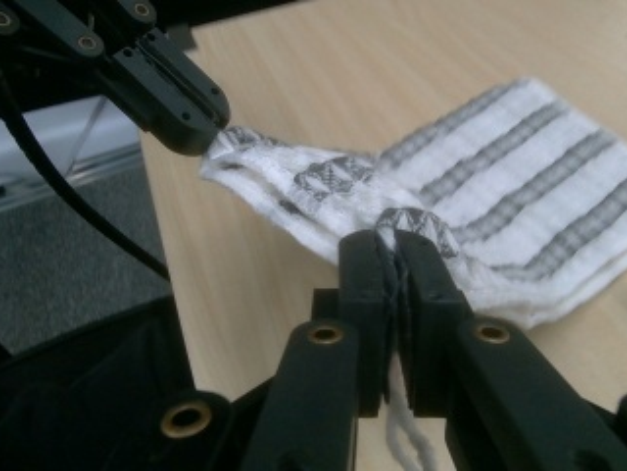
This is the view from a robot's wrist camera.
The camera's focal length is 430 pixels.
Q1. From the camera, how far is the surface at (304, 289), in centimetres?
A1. approx. 22.1 centimetres

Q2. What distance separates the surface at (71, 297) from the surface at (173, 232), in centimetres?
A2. approx. 90.6 centimetres

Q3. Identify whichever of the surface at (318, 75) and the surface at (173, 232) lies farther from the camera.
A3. the surface at (318, 75)

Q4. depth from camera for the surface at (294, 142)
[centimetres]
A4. approx. 29.3 centimetres

